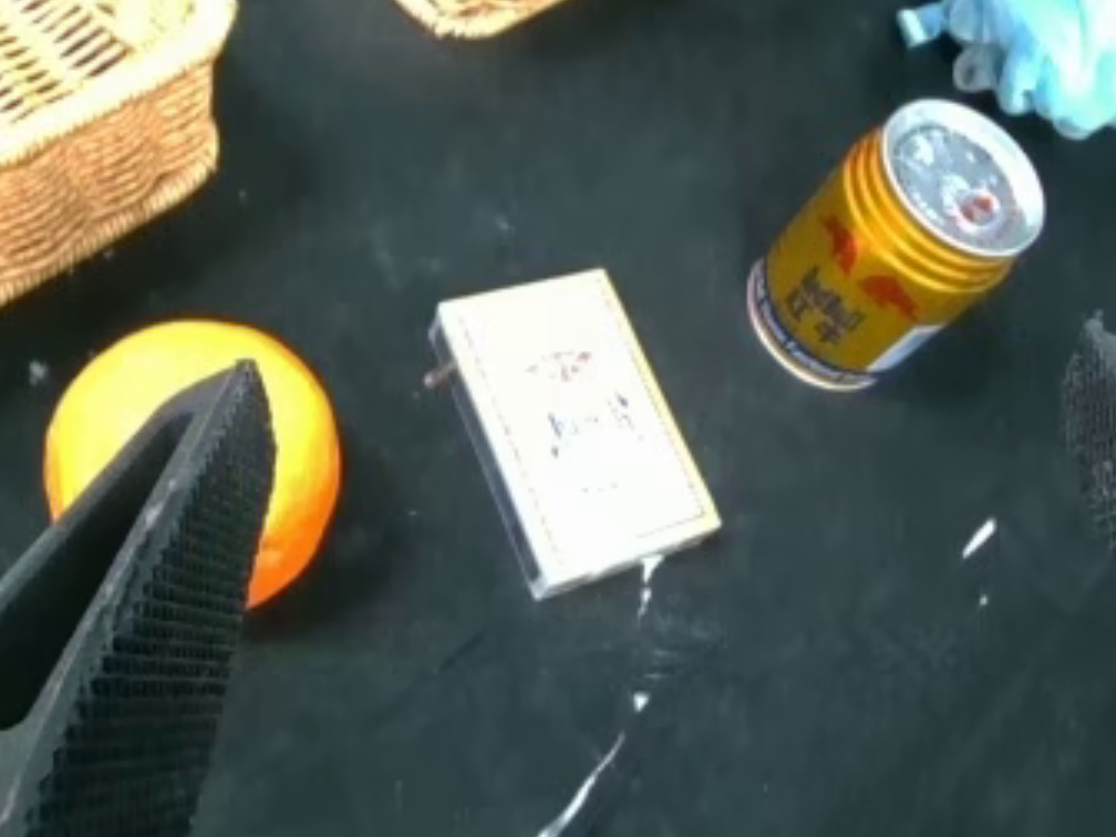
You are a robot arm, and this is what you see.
**Question:** If every pixel's x is replaced by image width minus x, does the orange at pixel [177, 353] then sit to the right or left of the gold can at pixel [901, 244]?
**Answer:** right

**Question:** If the gold can at pixel [901, 244] is towed to the right on screen, is it being pulled toward the orange at pixel [177, 353]?
**Answer:** no

